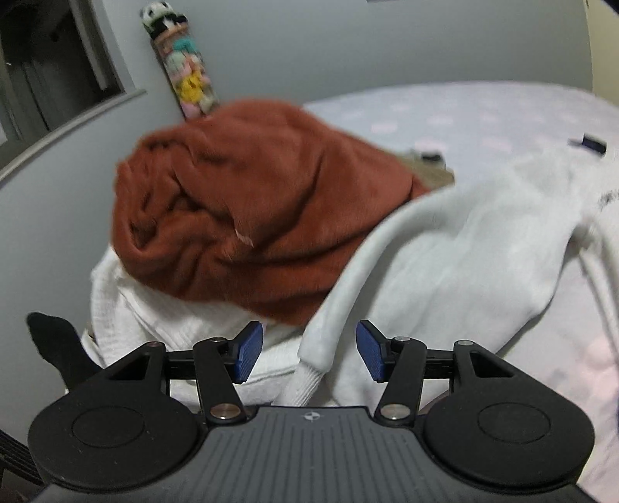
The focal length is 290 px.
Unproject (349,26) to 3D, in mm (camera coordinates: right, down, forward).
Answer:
(226, -1295, 1243)

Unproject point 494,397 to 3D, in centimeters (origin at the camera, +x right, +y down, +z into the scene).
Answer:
(4.5, 3.4, 5.3)

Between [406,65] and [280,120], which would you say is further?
[406,65]

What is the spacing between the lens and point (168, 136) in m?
0.23

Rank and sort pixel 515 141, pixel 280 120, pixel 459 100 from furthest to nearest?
pixel 459 100
pixel 515 141
pixel 280 120

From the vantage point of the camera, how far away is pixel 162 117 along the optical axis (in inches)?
52.69

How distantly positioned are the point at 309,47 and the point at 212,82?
674 mm

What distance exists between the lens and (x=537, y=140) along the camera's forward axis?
1.402ft

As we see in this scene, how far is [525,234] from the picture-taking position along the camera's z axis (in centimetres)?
24.8

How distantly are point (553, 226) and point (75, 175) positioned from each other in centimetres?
146.6

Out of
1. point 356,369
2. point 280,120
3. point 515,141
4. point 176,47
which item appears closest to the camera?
point 356,369

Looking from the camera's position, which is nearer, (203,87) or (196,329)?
(196,329)

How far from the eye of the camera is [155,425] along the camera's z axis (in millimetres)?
46

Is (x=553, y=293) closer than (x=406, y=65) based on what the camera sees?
Yes

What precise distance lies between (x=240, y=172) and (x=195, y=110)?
1704 mm

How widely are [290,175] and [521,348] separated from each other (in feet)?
0.80

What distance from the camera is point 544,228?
24.2 centimetres

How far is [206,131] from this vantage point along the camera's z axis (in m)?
0.23

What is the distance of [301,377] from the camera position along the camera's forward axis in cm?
16.1

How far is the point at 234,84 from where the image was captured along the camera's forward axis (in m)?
1.58

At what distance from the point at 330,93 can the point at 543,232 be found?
160.9 cm

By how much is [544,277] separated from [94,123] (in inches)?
61.63

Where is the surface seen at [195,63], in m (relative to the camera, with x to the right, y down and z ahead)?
(-0.690, -1.159, 1.354)
